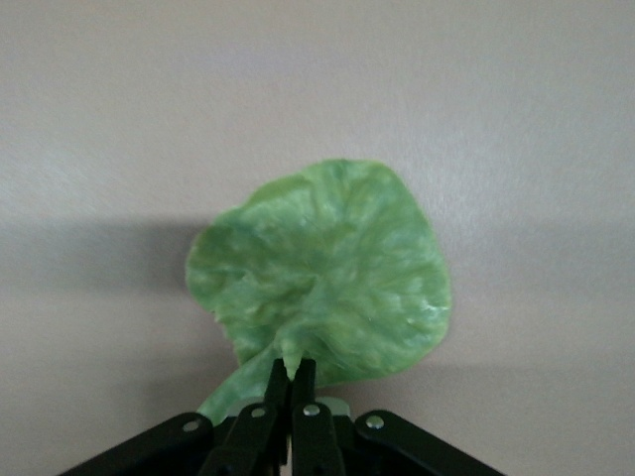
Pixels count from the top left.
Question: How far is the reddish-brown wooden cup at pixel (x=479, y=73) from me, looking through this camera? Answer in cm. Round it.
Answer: I can't find the reddish-brown wooden cup in this picture.

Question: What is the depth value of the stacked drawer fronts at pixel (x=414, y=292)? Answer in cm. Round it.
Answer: This photo doesn't show any stacked drawer fronts.

Question: What distance is there between the leaf at pixel (x=328, y=284) and pixel (x=265, y=411)? Answer in cm. Round it.
Answer: 5 centimetres.

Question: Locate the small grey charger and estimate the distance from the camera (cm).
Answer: The camera can't see the small grey charger from here.

